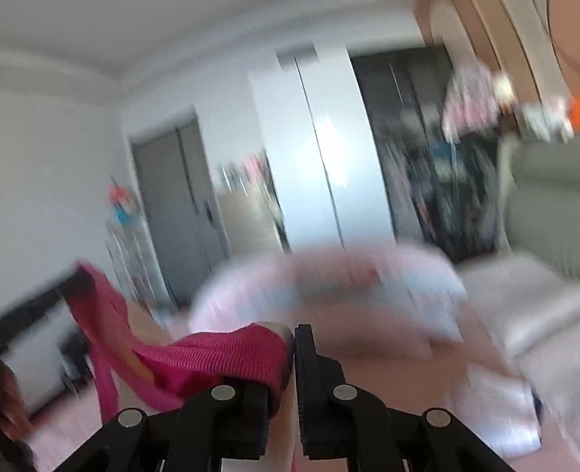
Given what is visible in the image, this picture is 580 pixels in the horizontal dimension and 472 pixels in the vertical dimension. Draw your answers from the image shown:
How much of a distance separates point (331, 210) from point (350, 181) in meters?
0.244

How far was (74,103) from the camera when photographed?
2121mm

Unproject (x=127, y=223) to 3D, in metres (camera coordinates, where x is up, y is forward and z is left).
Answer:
(0.137, 2.633, 1.569)

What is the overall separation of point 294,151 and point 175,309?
1782mm

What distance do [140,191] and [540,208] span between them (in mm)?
3189

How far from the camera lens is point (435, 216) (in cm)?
201.0

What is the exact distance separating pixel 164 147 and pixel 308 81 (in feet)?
5.020

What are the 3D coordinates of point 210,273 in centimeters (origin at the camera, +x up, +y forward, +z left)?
(-35.4, 278.7, 75.0)

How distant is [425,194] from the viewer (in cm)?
199.7

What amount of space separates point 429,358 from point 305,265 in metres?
0.493

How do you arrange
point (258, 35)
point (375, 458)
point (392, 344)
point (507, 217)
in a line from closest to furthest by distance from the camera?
point (375, 458) → point (392, 344) → point (507, 217) → point (258, 35)

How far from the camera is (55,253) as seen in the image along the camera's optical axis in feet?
6.088

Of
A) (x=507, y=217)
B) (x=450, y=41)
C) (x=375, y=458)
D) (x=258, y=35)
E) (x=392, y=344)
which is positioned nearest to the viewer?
(x=375, y=458)

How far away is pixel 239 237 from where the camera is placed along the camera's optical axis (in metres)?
2.439

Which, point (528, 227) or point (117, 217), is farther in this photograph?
point (117, 217)

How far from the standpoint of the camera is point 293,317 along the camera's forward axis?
0.962 meters

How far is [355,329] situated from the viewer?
890 mm

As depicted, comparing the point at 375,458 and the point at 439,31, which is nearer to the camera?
the point at 375,458

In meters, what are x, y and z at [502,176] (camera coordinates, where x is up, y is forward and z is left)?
(0.325, 1.272, -1.103)

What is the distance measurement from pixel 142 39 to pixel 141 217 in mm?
1760

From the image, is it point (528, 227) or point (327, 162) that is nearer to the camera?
point (528, 227)

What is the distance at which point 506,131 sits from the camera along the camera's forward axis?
49.50 inches

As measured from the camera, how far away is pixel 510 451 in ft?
1.151
